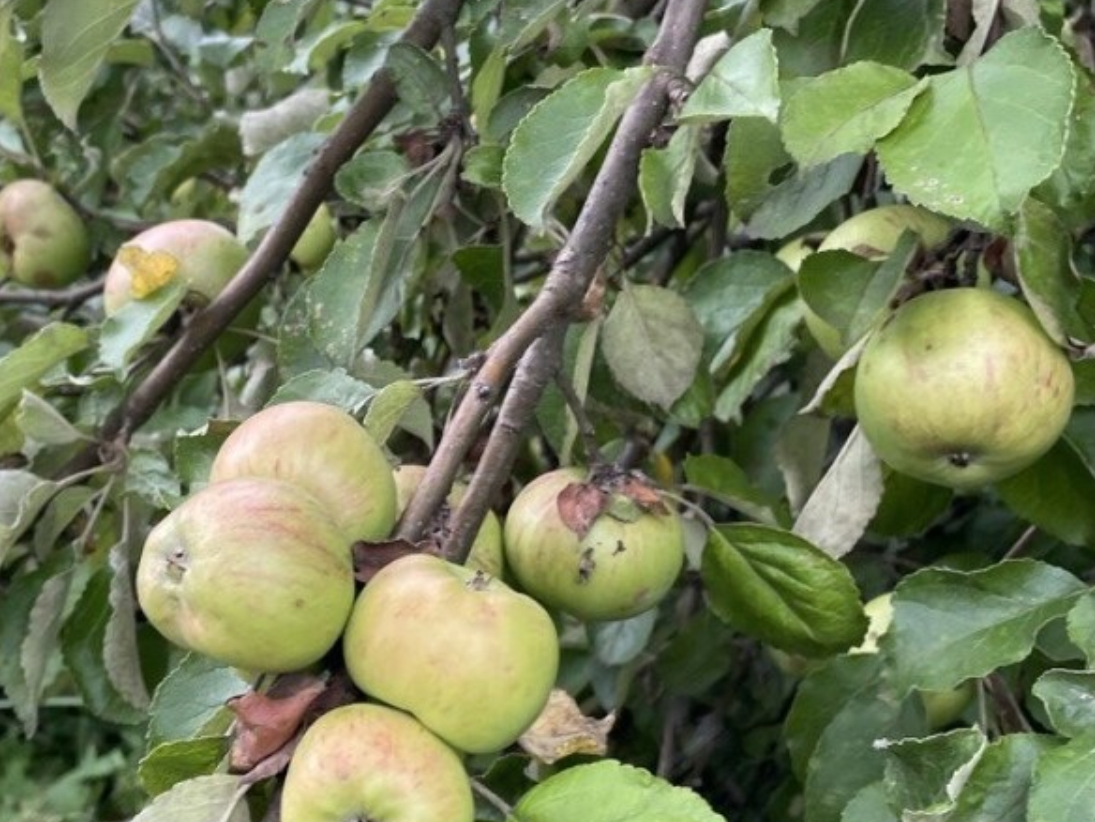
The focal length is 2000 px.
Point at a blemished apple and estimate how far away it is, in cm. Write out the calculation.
Pixel: (452, 650)
Edges: (357, 599), (544, 702)
Size in pixels = sqrt((544 - 357)^2 + (702 - 599)^2) = 213 px
True size: about 5.9 cm
Distance from the camera = focal length * true size / size in pixels = 2000 * 5.9 / 213 = 55.4 cm
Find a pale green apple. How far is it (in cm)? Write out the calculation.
Pixel: (962, 389)
Edges: (854, 393), (1073, 383)
Size in pixels = sqrt((1073 - 854)^2 + (393 - 383)^2) = 219 px
True size: about 6.8 cm
Distance from the camera = focal length * true size / size in pixels = 2000 * 6.8 / 219 = 62.1 cm
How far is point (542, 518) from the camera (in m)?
0.673
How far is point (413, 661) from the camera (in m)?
0.551
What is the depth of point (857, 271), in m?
0.646
